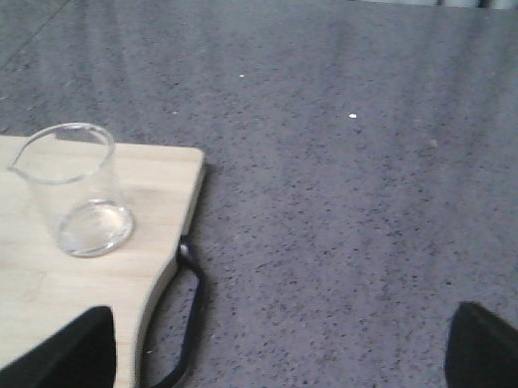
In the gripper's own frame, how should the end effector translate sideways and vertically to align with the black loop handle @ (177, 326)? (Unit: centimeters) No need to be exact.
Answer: left by 6cm / down by 9cm
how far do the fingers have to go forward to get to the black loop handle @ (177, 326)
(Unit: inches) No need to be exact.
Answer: 5in
